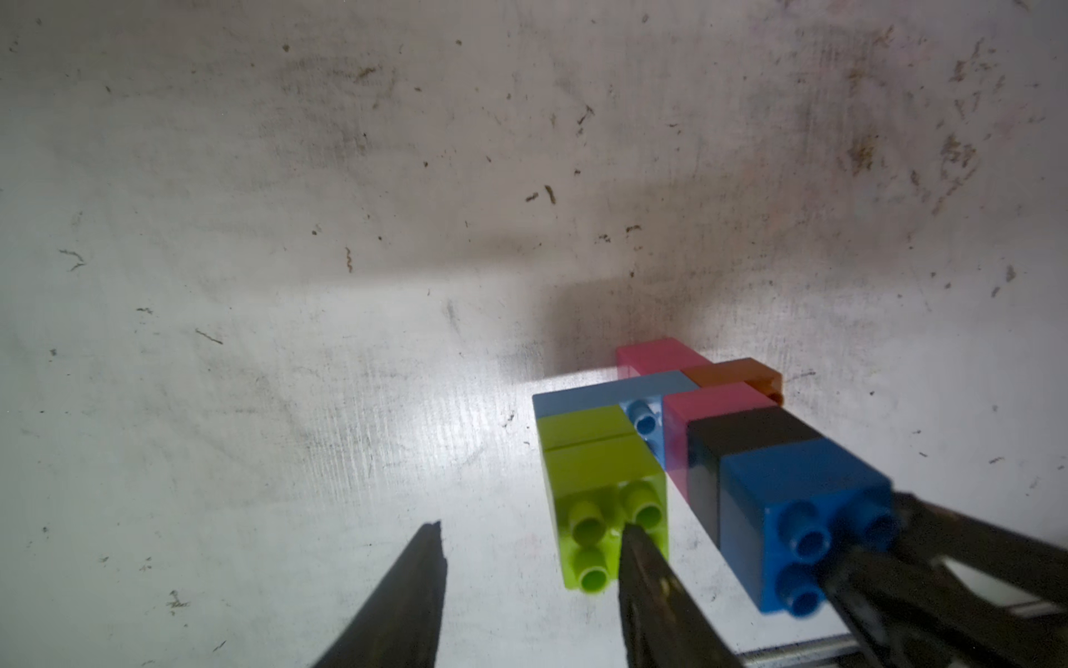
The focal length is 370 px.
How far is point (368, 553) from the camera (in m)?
0.209
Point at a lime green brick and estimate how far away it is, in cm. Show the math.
Pixel: (602, 476)
Edges: (554, 524), (665, 503)
Size in pixels = √((665 − 554)² + (524 − 503)²) = 113 px
Real size ≈ 3.1 cm
Depth = focal length × real size ÷ size in pixels = 370 × 3.1 ÷ 113 = 10.2 cm
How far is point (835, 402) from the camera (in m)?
0.213
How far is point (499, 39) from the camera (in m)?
0.156
